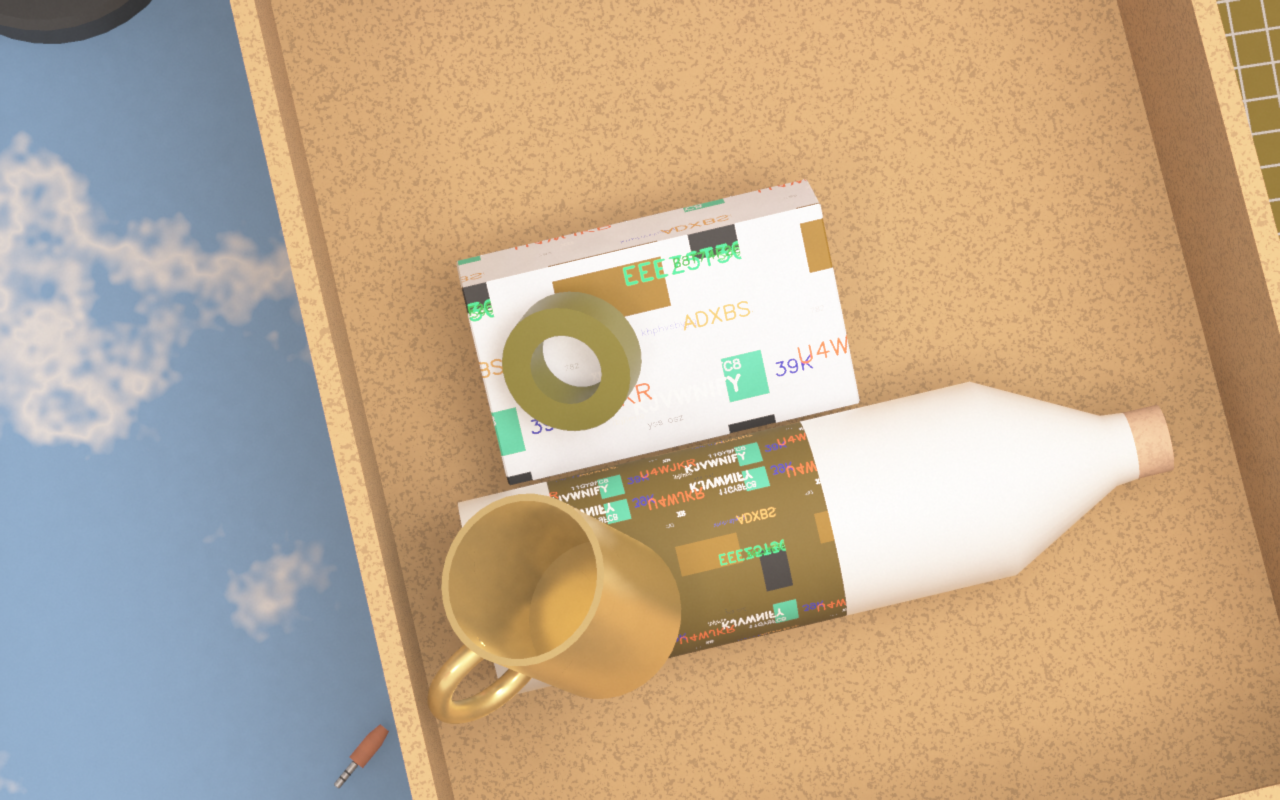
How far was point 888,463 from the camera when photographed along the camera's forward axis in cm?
163.8

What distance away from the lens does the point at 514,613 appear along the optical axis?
1607 millimetres

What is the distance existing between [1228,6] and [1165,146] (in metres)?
0.904

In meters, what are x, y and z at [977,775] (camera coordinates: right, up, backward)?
(0.152, -0.169, -1.705)

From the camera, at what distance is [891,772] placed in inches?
67.13

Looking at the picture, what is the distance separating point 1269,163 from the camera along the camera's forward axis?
2578 millimetres

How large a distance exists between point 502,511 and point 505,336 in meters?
0.138

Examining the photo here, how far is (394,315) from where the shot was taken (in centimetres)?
173.3

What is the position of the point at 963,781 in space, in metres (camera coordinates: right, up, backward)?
(0.145, -0.171, -1.705)

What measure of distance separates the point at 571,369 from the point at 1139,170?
284 mm

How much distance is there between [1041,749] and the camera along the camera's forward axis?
170.7cm

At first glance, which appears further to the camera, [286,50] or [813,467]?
[286,50]

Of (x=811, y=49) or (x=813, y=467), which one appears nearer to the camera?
(x=813, y=467)

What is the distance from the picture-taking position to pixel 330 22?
175.2 cm

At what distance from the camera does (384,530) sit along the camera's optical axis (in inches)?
64.32

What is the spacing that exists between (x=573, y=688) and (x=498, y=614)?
0.045 meters
